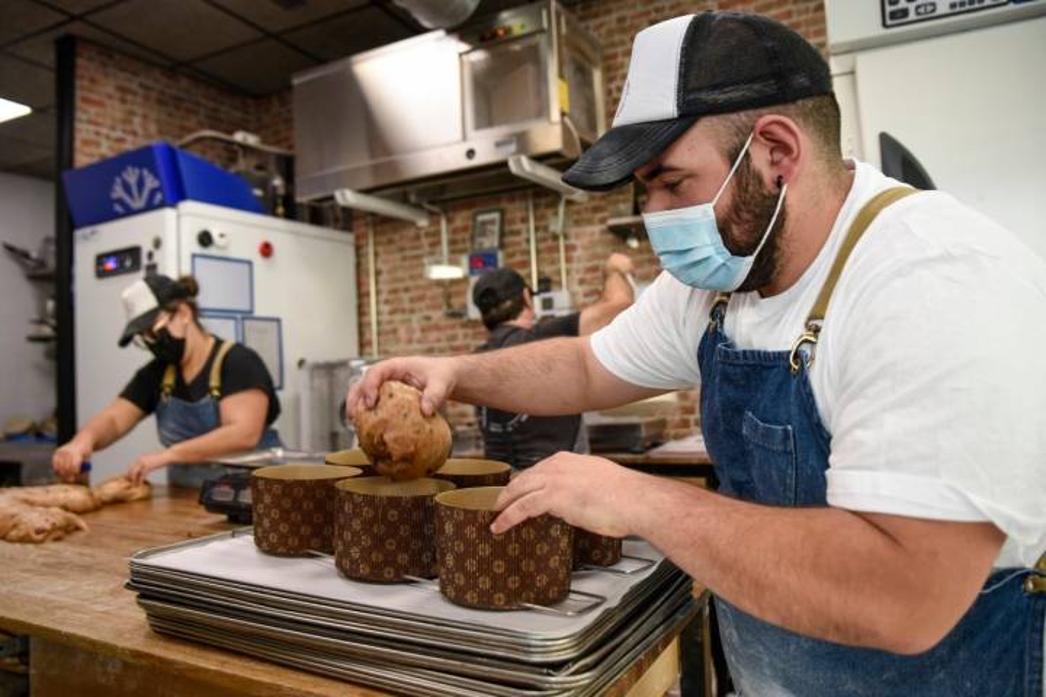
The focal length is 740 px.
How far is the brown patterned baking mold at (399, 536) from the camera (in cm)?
97.4
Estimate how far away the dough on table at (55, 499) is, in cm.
213.7
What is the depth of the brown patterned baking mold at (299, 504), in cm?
112.0
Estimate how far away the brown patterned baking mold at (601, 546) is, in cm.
103.7
